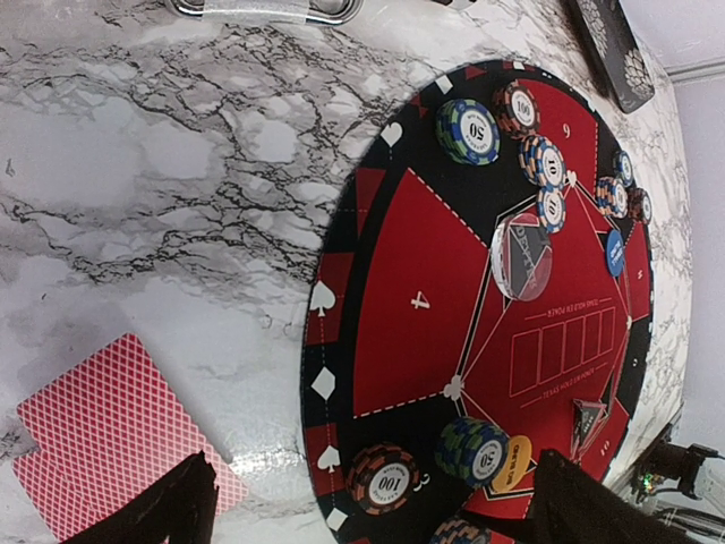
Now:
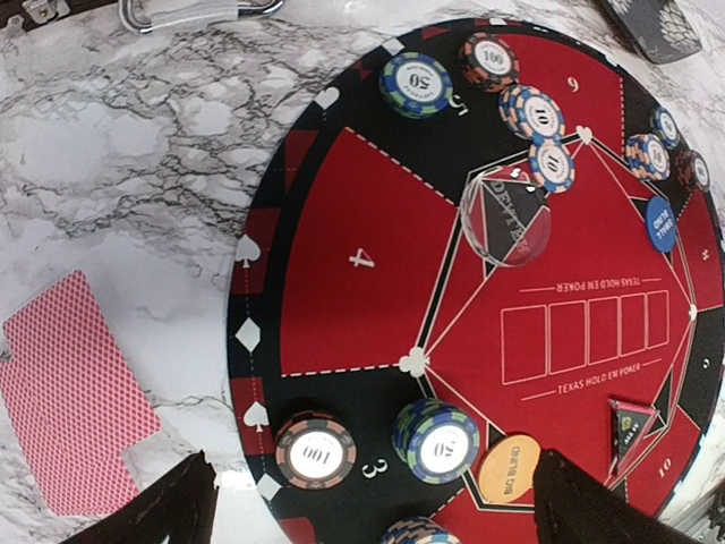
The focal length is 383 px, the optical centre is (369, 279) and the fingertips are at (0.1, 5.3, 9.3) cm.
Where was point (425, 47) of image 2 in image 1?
[468, 88]
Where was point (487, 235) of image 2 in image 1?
[511, 274]
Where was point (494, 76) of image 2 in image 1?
[524, 128]
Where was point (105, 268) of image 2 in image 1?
[152, 323]
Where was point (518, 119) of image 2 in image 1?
[536, 169]
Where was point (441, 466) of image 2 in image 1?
[484, 473]
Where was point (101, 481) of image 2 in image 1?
out of view
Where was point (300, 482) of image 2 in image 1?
[375, 510]
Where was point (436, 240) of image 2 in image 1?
[473, 280]
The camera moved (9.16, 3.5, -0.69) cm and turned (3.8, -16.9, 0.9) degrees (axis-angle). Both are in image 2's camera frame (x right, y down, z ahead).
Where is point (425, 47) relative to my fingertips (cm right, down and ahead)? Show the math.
In image 1: (468, 88)
Lens distortion: large, but it has little effect on this depth
Corrected for the turn = (468, 88) rotated by (-3.8, 16.9, -0.9) degrees = (594, 94)
Disparity in x = 594 - 425 = 169 px
Pixels from centre = 594 - 369 = 225 px
Depth = (focal length * move right - pixels from centre * move ahead) / disparity = (383 * 9.16 - 225 * (-0.69)) / 169 = (3508.28 - (-155.25)) / 169 = 3663.53 / 169 = 21.7 cm
Right of the camera ~ 3.6 cm
Down from the camera ~ -15.2 cm
From the fingertips = (right, down, depth) - fingertips = (3.6, -15.2, 21.7) - (0.1, 5.3, 9.3) = (3.5, -20.5, 12.4) cm
Between the fingers? no
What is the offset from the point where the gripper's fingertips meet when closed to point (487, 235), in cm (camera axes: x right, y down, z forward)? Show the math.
In image 1: (511, 274)
Lens distortion: small
Corrected for the turn = (511, 274) rotated by (-3.8, 16.9, -0.9) degrees = (661, 297)
Disparity in x = 661 - 487 = 174 px
Pixels from centre = 661 - 369 = 292 px
Depth = (focal length * move right - pixels from centre * move ahead) / disparity = (383 * 9.16 - 292 * (-0.69)) / 174 = (3508.28 - (-201.48)) / 174 = 3709.76 / 174 = 21.3 cm
Right of the camera ~ 6.8 cm
Down from the camera ~ -2.6 cm
From the fingertips = (right, down, depth) - fingertips = (6.8, -2.6, 21.3) - (0.1, 5.3, 9.3) = (6.7, -7.9, 12.0) cm
Between the fingers? no
